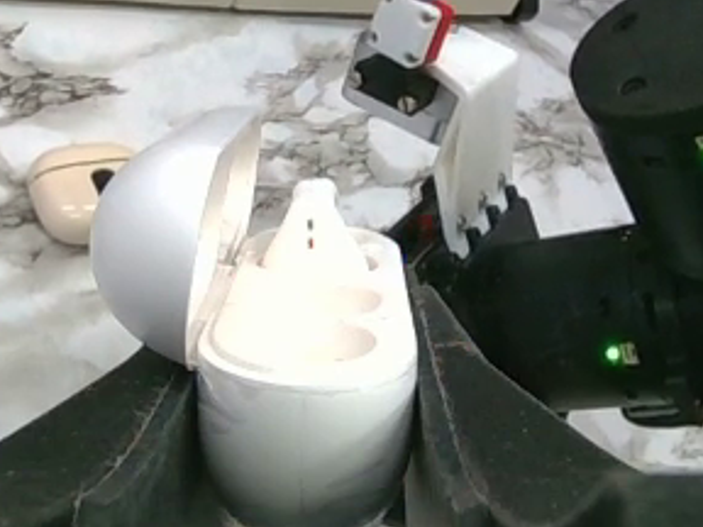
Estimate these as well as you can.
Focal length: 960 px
Prompt: I'd like to know the width of the charging case at (296,340).
[A] 4.8 centimeters
[B] 6.9 centimeters
[C] 3.3 centimeters
[D] 10.0 centimeters
Response: A

Prompt: depth of the mouse at (69,176)
[A] 39.4 centimeters
[B] 20.9 centimeters
Response: A

Prompt: At what distance from the camera does the charging case at (296,340) appear?
[A] 10.3 centimeters
[B] 22.2 centimeters
Response: A

